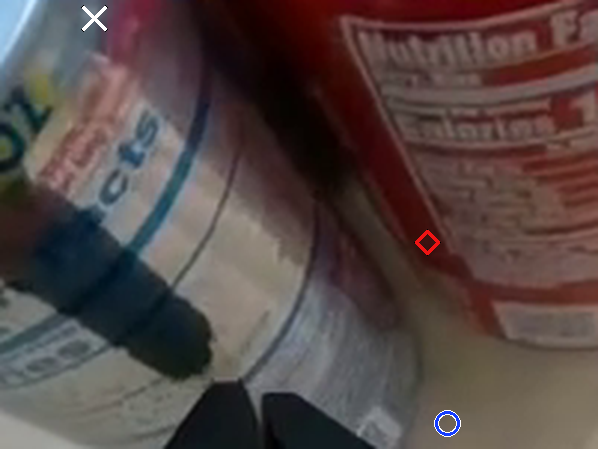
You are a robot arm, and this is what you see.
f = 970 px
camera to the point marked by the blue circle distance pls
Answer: 18.3 cm
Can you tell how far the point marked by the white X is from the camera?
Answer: 8.1 cm
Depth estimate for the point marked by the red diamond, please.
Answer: 14.4 cm
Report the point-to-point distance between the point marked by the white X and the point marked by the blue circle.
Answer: 12.4 cm
